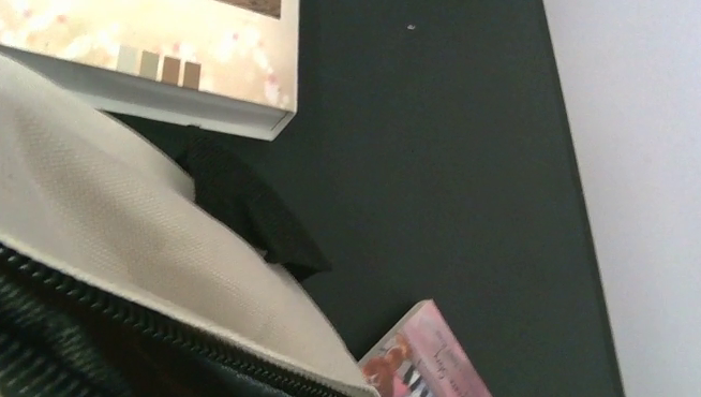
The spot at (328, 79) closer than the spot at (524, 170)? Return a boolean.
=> True
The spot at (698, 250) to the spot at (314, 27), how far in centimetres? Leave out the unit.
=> 36.1
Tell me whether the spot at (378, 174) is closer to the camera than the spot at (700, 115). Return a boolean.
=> True
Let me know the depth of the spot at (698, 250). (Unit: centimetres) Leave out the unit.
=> 37.5
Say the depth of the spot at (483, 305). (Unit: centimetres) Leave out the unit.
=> 34.3
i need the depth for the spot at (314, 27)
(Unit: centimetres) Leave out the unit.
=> 34.3
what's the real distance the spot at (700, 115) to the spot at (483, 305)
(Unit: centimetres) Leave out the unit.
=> 25.4
